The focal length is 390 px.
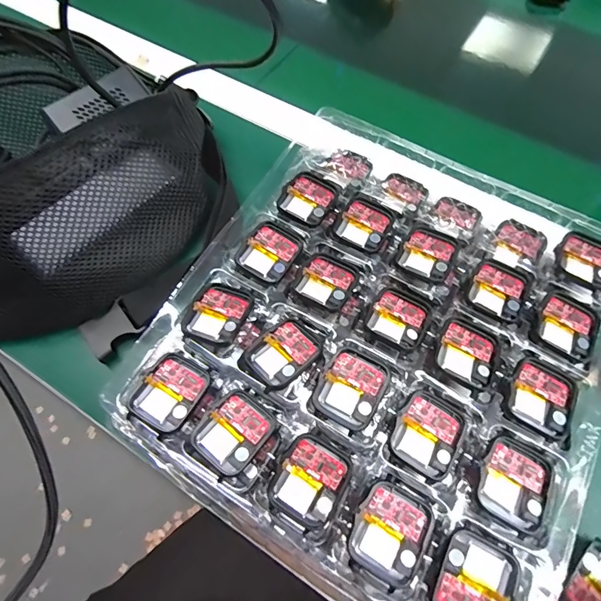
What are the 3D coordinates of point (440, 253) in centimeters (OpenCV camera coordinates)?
(10.0, -3.4, 27.6)

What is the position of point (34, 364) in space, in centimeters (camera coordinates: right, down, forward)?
(-20.1, 4.8, 29.6)

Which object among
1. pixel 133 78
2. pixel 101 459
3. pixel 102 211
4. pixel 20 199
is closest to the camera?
pixel 20 199

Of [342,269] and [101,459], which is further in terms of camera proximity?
[101,459]

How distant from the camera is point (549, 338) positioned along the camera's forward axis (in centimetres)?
25.3

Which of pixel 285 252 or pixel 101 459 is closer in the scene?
pixel 285 252

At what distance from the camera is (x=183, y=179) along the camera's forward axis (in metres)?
0.307

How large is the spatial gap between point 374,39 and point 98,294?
44.40 inches

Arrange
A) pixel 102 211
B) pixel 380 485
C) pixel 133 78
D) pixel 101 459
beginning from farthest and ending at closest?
pixel 101 459
pixel 133 78
pixel 102 211
pixel 380 485

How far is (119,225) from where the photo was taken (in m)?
0.286

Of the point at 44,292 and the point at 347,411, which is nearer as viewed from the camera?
the point at 347,411

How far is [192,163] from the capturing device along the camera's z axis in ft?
1.013

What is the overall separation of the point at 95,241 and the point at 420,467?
0.262 metres

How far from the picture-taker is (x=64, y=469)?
0.912m

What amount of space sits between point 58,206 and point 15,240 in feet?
0.114

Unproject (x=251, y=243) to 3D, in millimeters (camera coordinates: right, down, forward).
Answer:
(-35, -41, 278)

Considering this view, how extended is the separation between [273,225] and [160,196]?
93 mm

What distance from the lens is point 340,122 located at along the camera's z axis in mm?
326

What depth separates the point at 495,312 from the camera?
25.9cm

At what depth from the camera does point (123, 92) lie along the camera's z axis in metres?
0.302

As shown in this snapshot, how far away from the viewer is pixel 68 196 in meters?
0.257

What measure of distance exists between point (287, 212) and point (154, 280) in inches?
4.80

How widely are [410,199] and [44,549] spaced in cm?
32.7
